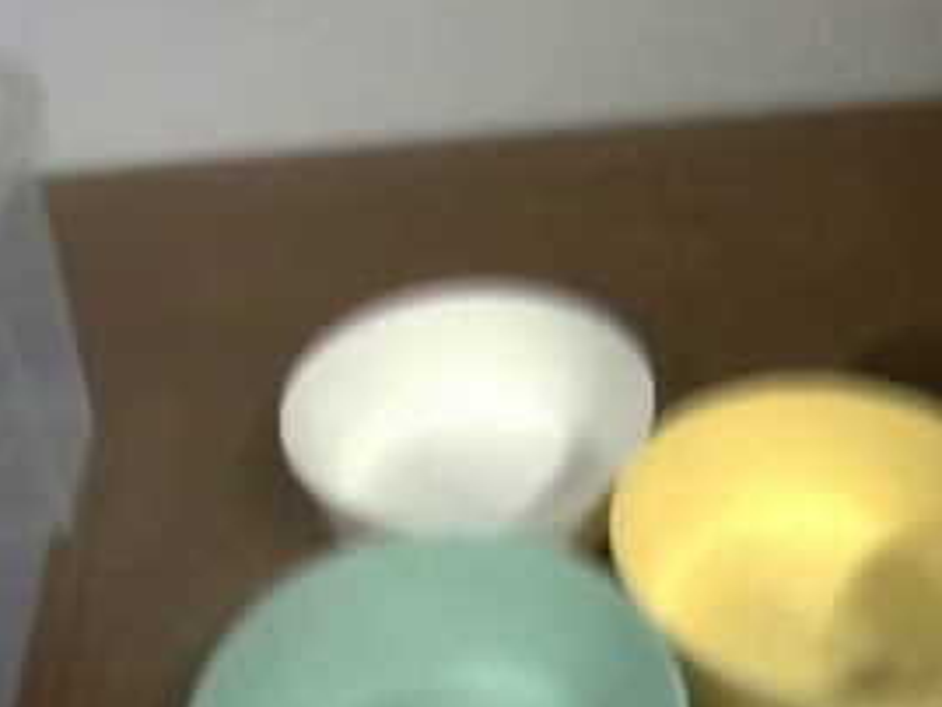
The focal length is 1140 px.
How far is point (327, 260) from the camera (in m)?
0.528
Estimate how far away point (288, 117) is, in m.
0.613
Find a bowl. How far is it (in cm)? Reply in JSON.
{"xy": [471, 393], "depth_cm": 42.2}
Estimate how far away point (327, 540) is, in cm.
38.3
